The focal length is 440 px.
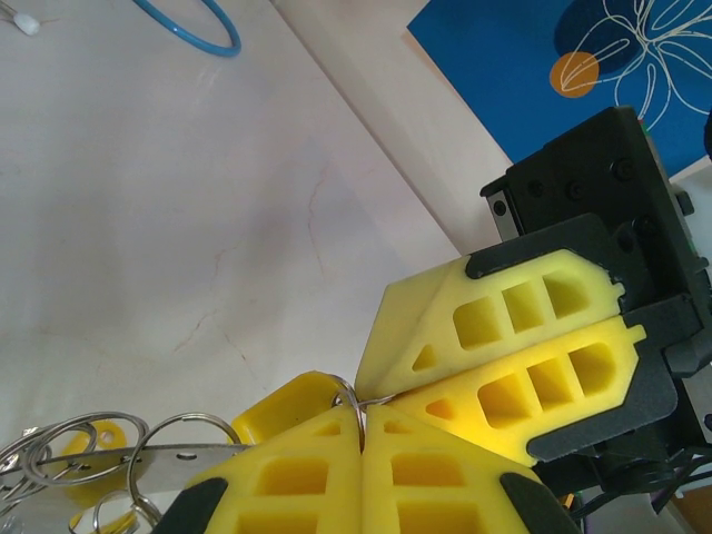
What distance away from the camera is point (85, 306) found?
0.223 metres

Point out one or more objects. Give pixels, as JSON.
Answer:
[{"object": "wide silvery metal keyring", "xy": [122, 465]}]

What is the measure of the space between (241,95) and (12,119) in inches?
9.47

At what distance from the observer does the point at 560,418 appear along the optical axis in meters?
0.098

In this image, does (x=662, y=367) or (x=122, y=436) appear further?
(x=122, y=436)

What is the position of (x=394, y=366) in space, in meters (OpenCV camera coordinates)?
(0.008, 0.022, 0.097)

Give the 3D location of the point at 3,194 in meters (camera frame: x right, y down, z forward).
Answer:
(-0.184, -0.038, 0.226)

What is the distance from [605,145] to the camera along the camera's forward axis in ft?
0.381

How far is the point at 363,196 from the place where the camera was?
20.85 inches

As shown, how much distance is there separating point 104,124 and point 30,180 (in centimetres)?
8.0

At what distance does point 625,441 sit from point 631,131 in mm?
94

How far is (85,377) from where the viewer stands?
0.670 feet

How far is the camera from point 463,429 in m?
0.096

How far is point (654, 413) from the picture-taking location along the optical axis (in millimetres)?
101

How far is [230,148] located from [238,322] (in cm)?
17.9

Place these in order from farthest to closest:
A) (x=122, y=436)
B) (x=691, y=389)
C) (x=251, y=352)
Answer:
(x=251, y=352) → (x=122, y=436) → (x=691, y=389)

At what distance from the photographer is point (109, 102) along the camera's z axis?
317 mm

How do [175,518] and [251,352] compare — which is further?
[251,352]
